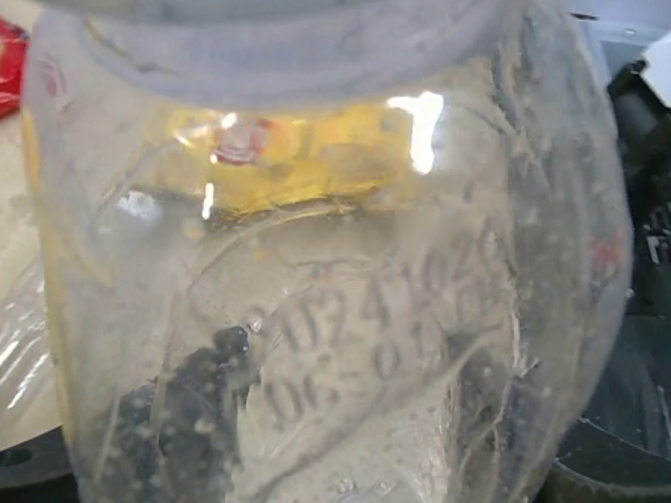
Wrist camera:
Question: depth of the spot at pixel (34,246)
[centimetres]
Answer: around 46.7 cm

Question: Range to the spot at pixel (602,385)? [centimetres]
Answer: around 42.4 cm

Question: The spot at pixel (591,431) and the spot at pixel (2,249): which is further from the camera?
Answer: the spot at pixel (2,249)

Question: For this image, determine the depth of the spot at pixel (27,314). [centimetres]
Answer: around 43.3 cm

